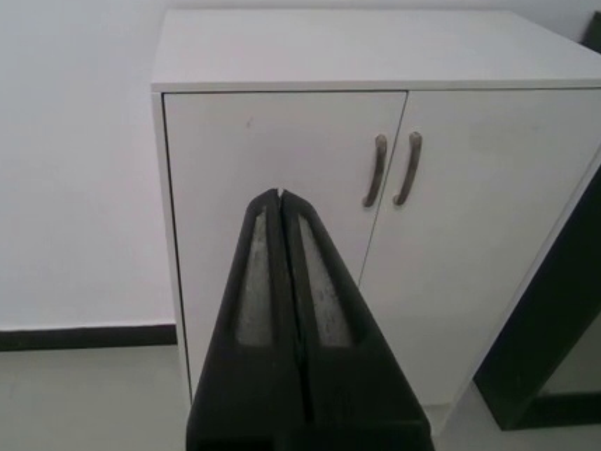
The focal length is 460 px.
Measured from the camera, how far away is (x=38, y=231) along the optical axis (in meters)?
0.801

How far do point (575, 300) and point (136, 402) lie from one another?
844mm

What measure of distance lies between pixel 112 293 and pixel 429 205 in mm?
680

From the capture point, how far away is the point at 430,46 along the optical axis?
540mm

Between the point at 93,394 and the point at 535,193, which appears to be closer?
the point at 535,193

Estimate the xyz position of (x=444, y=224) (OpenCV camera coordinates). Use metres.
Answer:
(0.175, -0.001, 0.593)

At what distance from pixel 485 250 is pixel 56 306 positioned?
82.7cm

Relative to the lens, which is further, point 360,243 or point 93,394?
point 93,394

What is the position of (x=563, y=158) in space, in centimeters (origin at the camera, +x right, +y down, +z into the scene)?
(29.5, -7.6, 56.1)

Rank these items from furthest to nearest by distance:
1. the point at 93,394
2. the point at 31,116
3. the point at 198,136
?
the point at 93,394 > the point at 31,116 > the point at 198,136

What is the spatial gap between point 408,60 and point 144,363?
0.850m

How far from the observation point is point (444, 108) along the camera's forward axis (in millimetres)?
485

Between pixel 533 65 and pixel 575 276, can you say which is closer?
pixel 533 65

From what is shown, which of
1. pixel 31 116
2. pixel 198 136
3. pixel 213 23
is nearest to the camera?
pixel 198 136

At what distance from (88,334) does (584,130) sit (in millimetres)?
964

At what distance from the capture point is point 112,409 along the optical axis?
3.059 ft

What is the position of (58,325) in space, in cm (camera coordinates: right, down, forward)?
(-53.9, 22.3, 96.2)

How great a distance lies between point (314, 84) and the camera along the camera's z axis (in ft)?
1.428

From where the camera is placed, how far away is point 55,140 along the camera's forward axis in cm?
69.9

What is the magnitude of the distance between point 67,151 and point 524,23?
0.701 metres

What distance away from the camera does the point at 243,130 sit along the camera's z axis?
1.463 feet

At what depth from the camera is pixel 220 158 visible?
0.460 meters

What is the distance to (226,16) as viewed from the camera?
1.942ft
